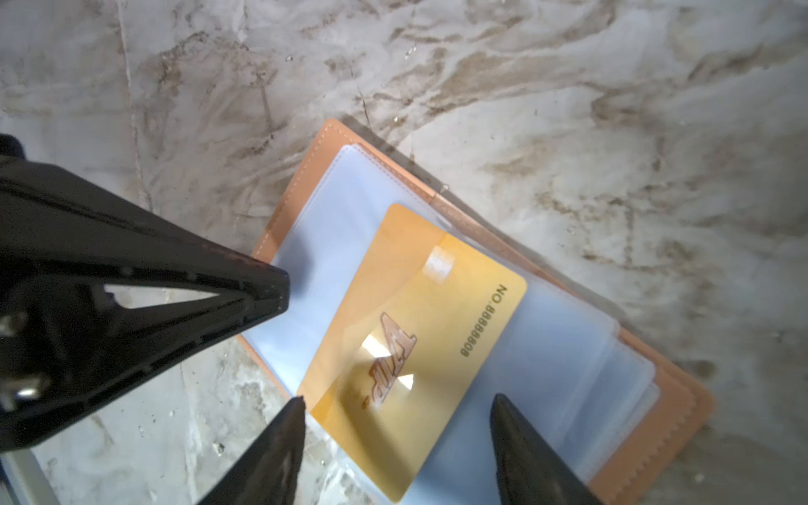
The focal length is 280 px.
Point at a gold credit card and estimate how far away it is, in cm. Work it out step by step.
Location: (430, 300)
Opposite edges: (340, 446), (462, 242)
Size in pixels = √((462 - 340)² + (446 - 242)²) = 238 px
True size ≈ 8.4 cm
Distance from the camera = focal length · true size / size in pixels = 280 · 8.4 / 238 = 9.9 cm
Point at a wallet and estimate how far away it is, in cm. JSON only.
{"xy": [621, 409], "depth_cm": 8.4}
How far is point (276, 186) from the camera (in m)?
0.139
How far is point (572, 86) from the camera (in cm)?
10.2
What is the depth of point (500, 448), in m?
0.087
